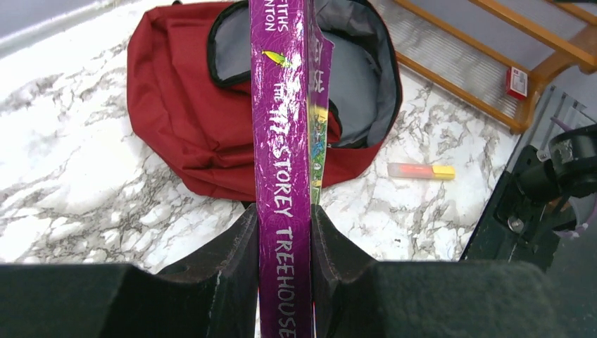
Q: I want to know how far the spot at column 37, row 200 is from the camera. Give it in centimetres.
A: Somewhere near 37.1 centimetres.
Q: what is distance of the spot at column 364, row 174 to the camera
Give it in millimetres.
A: I'd say 490 millimetres.
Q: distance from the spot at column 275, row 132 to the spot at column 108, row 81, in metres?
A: ~0.460 metres
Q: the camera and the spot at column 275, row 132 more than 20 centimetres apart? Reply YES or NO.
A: NO.
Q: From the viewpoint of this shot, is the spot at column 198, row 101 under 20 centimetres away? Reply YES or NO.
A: NO.
